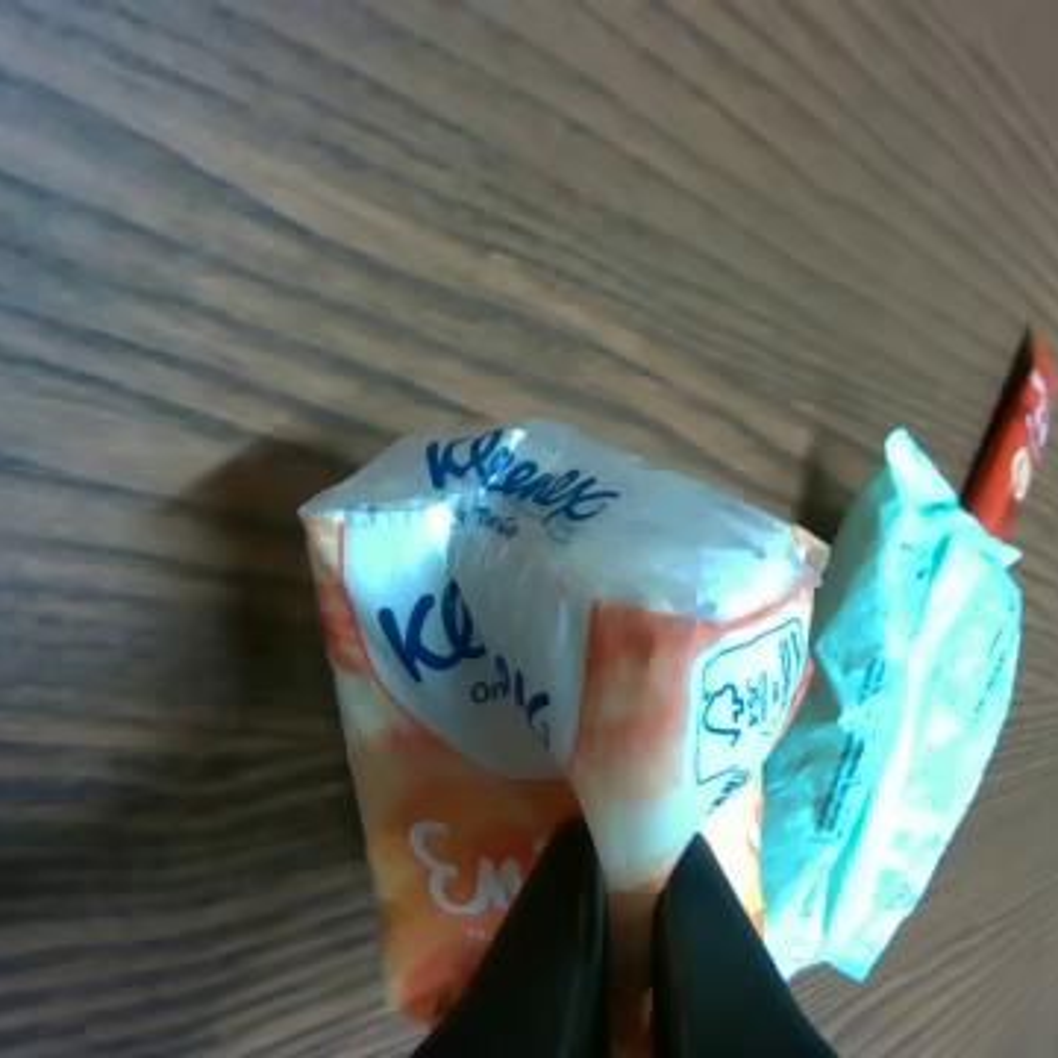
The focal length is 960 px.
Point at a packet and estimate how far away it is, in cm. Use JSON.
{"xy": [568, 598], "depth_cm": 8.7}
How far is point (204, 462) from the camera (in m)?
0.110
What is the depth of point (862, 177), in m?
0.220
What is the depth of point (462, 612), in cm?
9.8
